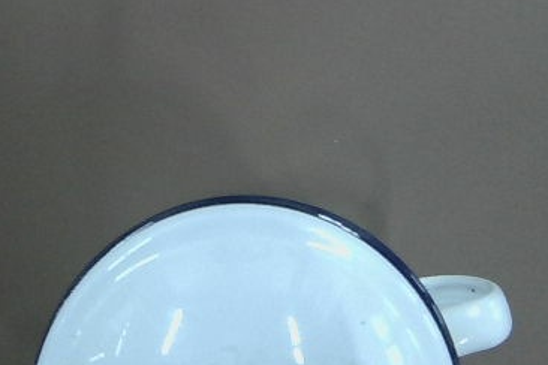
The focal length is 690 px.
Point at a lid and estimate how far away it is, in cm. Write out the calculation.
Location: (240, 299)
Edge pixels: (50, 331), (446, 331)
Span in pixels = 446 - 50 = 396 px
Real span ~ 10.4 cm
Distance from the camera = focal length * real span / span in pixels = 690 * 10.4 / 396 = 18.1 cm
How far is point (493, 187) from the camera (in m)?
0.283
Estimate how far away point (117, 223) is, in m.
0.284
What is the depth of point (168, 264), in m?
0.181
